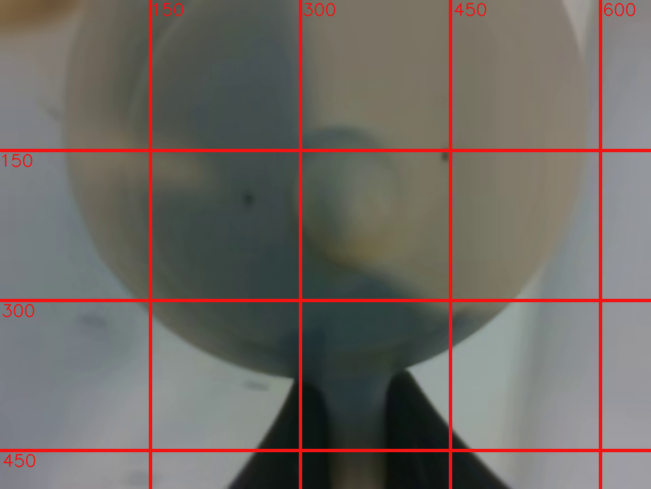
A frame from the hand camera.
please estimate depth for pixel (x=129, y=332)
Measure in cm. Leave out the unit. 26.6
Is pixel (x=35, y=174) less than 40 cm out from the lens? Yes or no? yes
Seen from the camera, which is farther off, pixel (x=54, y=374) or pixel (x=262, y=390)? pixel (x=262, y=390)
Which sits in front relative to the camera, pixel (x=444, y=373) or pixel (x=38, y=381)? pixel (x=38, y=381)
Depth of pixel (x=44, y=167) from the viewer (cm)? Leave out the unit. 21.7
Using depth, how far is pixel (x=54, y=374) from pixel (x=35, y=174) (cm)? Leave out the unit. 8.3
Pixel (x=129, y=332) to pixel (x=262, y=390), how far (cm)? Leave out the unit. 9.4
